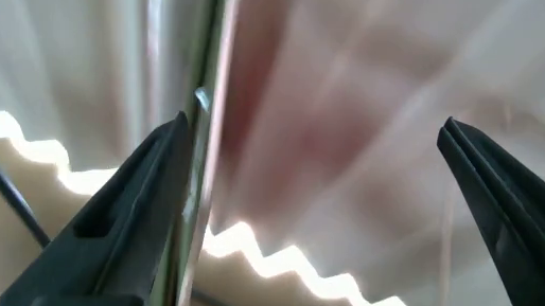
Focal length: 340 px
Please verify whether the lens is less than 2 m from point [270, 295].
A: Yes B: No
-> A
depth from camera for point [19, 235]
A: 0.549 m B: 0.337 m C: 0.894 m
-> C
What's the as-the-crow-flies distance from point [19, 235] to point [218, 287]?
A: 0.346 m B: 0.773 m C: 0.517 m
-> C
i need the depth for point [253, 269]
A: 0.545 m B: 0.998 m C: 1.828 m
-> B
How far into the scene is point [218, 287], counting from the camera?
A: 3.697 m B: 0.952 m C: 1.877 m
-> B
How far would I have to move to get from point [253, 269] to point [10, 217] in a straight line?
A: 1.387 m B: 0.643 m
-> B
